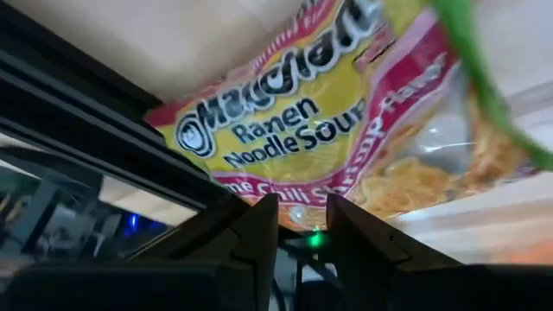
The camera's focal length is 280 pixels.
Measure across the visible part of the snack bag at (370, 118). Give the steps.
Physical size ≈ 10.2 cm
Edges: (244, 199), (460, 61)
Size in the image = sqrt((460 - 244)^2 + (199 - 61)^2) = 256 px
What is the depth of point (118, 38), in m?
0.118
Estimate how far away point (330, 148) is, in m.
0.106
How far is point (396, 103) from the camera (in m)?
0.093
